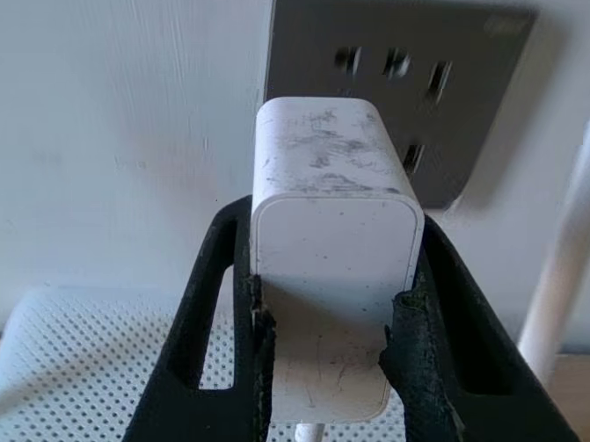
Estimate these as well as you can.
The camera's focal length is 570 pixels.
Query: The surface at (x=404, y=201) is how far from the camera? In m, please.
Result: About 0.096 metres
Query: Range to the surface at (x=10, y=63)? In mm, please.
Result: About 198 millimetres
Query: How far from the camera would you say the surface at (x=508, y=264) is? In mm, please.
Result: About 297 millimetres
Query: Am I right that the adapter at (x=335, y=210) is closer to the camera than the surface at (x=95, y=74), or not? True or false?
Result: True
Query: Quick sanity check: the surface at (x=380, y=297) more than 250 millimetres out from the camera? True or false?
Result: False
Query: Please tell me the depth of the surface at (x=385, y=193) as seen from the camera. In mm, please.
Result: About 96 millimetres
